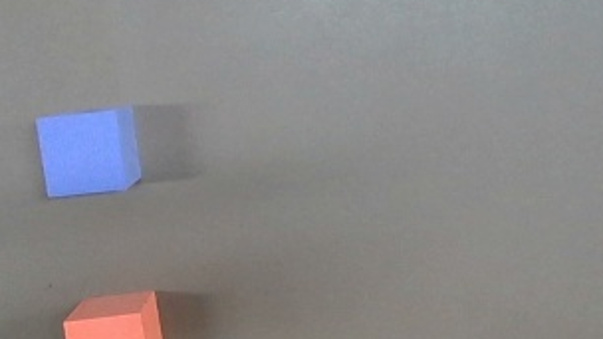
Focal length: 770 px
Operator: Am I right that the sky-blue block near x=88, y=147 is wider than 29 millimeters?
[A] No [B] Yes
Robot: [B]
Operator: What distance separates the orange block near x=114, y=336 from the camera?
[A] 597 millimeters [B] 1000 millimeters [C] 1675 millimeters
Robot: [A]
